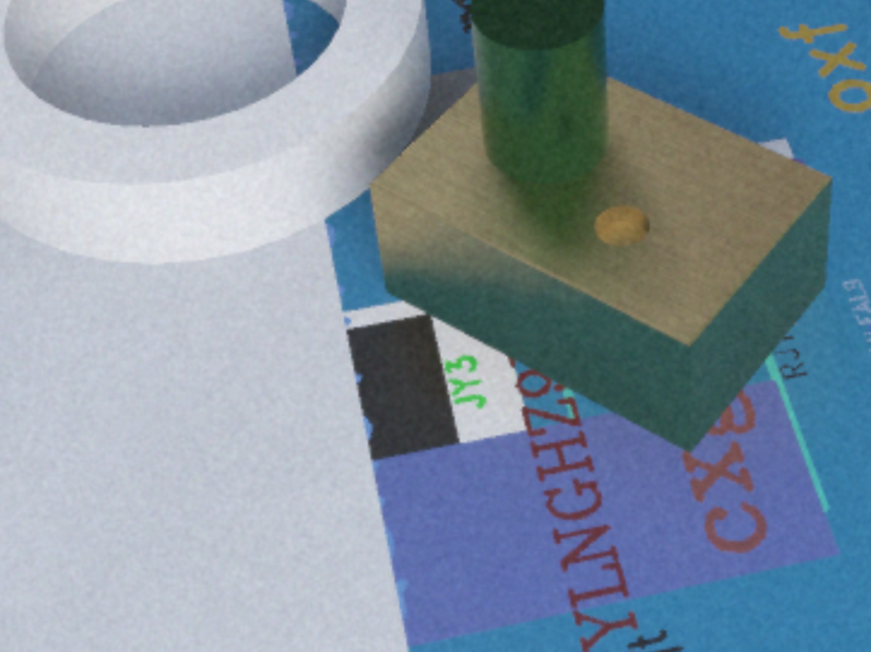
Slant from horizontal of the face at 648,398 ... 90 degrees
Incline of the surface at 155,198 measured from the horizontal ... 90 degrees
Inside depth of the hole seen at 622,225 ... 0.004 meters
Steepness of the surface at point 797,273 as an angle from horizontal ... 90 degrees
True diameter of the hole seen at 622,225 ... 0.011 meters
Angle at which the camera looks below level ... 49 degrees
